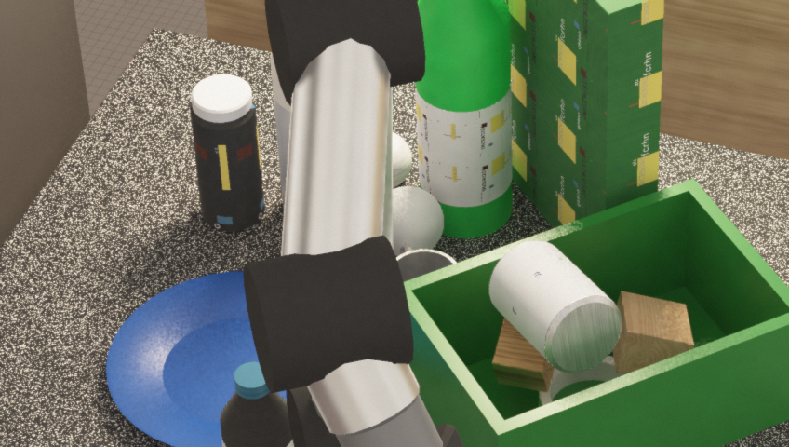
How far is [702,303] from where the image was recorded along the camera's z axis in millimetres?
2555

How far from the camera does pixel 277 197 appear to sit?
2.70 metres

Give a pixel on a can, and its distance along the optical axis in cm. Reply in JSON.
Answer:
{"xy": [554, 306], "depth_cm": 233.6}

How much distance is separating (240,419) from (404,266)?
0.28m

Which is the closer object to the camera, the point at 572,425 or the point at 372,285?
the point at 372,285

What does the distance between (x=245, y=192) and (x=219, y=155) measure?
0.179 feet

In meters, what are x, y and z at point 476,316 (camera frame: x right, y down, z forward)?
(0.073, 0.082, 2.478)

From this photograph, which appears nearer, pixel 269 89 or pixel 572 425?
pixel 572 425

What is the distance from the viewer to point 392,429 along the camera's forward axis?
5.802 ft

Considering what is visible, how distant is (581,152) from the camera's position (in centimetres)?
252.6

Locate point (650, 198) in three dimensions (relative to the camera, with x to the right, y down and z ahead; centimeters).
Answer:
(22.8, -2.2, 249.5)

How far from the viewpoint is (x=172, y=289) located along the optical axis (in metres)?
2.58

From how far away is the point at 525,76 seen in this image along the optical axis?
2586mm

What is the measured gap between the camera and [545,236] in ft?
8.09

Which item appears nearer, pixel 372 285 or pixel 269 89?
pixel 372 285

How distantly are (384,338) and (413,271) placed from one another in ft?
2.54

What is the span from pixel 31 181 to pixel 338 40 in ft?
3.75

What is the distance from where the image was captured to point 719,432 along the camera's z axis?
7.938 ft
